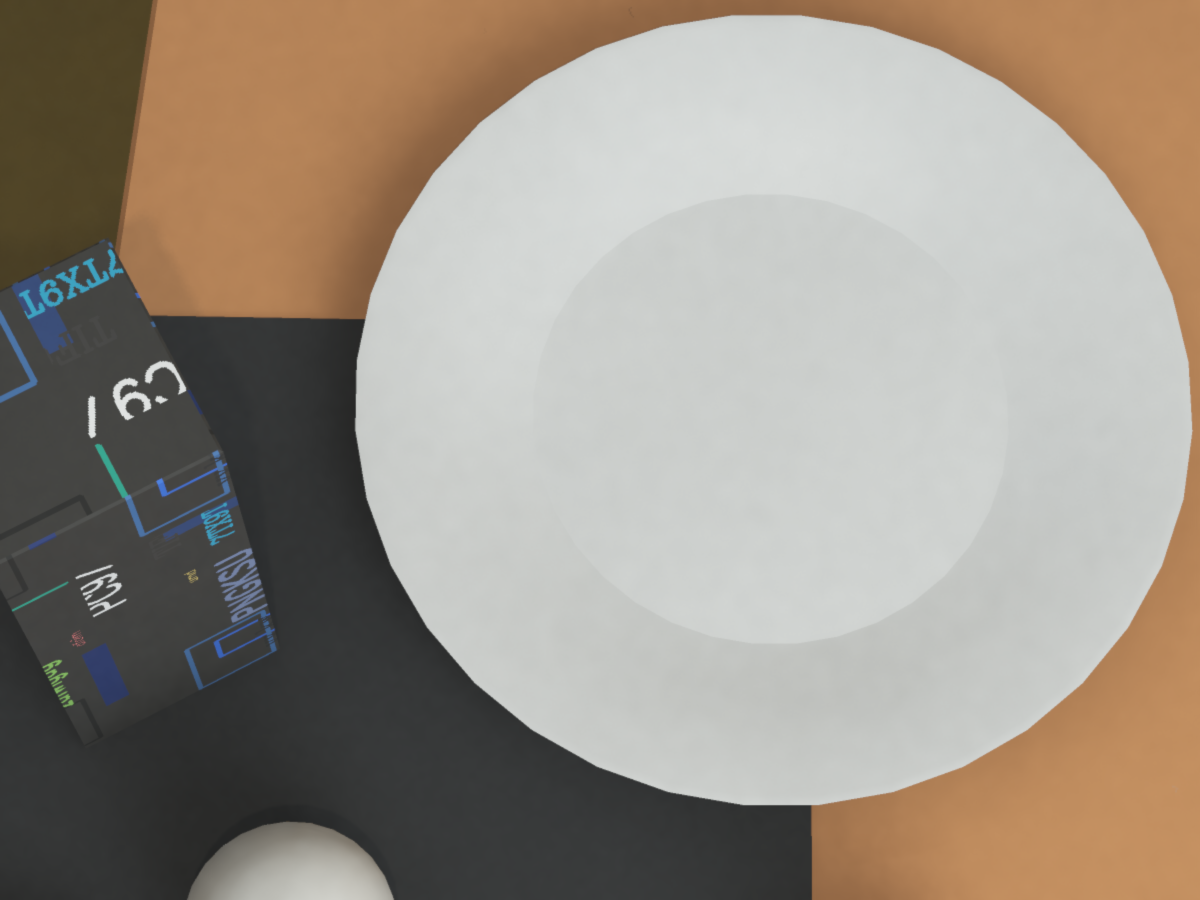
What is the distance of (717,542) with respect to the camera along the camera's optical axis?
3.750 feet

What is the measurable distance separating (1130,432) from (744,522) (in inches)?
4.95

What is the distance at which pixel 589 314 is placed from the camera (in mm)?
1167

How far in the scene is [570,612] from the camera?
1.130 metres

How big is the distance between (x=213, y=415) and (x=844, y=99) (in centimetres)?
23.0

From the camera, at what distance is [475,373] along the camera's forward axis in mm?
1154

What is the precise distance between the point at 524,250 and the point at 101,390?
0.808 ft

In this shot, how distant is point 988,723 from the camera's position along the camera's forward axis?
1108 mm

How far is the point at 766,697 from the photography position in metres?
1.121

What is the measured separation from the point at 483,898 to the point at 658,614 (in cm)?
10.5

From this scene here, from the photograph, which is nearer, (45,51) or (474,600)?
(474,600)

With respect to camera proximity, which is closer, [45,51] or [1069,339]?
[1069,339]

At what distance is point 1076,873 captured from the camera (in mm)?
1116

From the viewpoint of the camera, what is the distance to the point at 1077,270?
3.811ft

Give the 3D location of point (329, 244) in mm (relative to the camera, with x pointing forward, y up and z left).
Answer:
(1179, 67, 89)

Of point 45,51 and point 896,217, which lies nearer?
point 896,217

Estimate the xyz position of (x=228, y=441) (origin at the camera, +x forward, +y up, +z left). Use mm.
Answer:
(1156, 3, 119)
